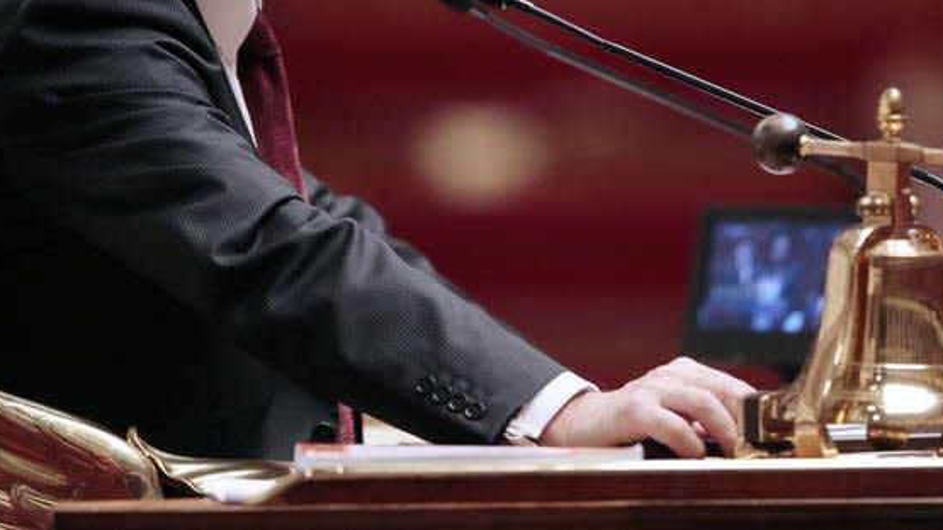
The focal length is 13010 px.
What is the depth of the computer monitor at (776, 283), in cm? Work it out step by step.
Endpoints: (826, 208), (784, 380)
Real span ≈ 14.6 cm
Apparent span = √((826 - 784)² + (380 - 208)²) = 177 px
Distance = focal length · real span / apparent span = 13010 · 14.6 / 177 = 1073.1 cm
